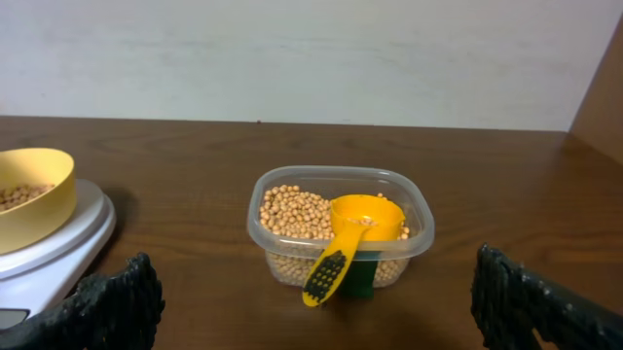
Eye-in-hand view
Q1. How far is the container at pixel (332, 181) from me, looking through this camera?
A1. approx. 0.330 m

Q2. How far away along the pointing direction is the pale yellow bowl at pixel (31, 165) from the gripper fingertips?
A2. approx. 0.216 m

Q3. Looking at the image, is the yellow scoop at pixel (366, 215) situated on the gripper's left or right?
A3. right

Q4. do i go right to grab the container at pixel (332, 181)? Write 1 for yes and 0 for no.
A4. 1

Q5. Determine how far the end effector tips are from the scale at pixel (42, 268).
A5. approx. 0.285 m

Q6. How should I move, left or right, to get my gripper in line with the pale yellow bowl at pixel (31, 165)?
A6. left

